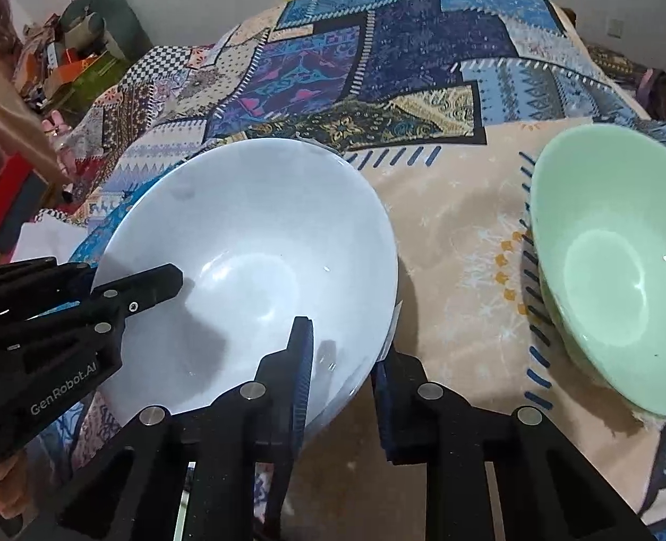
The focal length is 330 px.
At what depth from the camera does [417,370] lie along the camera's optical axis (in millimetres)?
89

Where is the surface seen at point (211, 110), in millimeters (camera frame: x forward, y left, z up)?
(411, 177, 229)

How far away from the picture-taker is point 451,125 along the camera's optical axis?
260mm

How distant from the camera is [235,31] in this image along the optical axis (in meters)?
0.556

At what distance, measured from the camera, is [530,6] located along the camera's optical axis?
0.317 metres

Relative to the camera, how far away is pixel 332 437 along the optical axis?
0.124 meters

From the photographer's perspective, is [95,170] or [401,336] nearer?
[401,336]

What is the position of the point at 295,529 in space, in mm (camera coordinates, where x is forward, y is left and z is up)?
(104, 16, -108)

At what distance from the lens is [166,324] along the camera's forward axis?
15.7 centimetres

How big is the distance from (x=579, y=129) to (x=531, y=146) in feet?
0.125

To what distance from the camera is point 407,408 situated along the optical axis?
7.6 centimetres

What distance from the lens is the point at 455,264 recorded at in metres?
0.151

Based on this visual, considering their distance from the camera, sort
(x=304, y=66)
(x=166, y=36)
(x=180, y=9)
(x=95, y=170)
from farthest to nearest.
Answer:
(x=166, y=36) > (x=180, y=9) > (x=95, y=170) > (x=304, y=66)

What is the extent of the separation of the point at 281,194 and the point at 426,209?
0.075 m

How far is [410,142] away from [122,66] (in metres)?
1.598

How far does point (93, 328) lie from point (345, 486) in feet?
0.376

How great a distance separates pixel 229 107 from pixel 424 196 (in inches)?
14.23

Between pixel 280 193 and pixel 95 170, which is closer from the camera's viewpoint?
pixel 280 193

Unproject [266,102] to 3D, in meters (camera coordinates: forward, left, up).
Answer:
(0.385, 0.088, 0.219)

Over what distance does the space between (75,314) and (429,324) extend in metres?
0.151

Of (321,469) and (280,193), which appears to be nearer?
(321,469)

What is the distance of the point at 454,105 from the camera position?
270 millimetres

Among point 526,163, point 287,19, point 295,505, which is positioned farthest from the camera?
point 287,19
